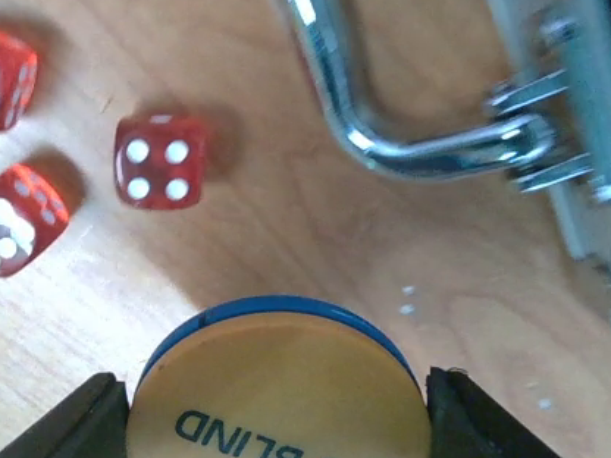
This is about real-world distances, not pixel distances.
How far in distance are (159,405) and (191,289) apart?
0.042 metres

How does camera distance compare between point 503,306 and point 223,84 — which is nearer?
point 223,84

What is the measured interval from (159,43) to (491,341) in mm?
102

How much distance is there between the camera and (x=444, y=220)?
13.0cm

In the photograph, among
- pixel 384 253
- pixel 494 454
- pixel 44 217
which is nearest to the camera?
pixel 494 454

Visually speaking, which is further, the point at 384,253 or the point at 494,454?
the point at 384,253

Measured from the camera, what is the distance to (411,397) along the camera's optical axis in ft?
0.297

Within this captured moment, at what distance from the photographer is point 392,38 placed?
0.115m

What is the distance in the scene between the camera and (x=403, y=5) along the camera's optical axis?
113mm

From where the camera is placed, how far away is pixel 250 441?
3.59 inches

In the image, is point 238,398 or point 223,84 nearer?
point 238,398

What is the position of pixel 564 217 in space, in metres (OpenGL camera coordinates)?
(0.055, 0.003, -0.127)

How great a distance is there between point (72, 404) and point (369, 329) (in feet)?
0.144

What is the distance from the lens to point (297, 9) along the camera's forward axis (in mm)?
103

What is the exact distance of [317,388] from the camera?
0.089 m

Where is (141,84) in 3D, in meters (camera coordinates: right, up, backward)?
(-0.032, 0.029, -0.111)

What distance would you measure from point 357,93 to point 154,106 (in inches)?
1.59

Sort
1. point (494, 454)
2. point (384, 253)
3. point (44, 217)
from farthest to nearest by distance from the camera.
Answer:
1. point (384, 253)
2. point (44, 217)
3. point (494, 454)

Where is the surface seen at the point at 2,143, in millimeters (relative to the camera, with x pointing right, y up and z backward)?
(-61, 17, -111)

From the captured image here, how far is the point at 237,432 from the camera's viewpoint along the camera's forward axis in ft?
0.296

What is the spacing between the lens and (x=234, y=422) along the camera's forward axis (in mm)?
90

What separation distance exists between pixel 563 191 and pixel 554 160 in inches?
0.88

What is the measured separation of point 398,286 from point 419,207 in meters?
0.019
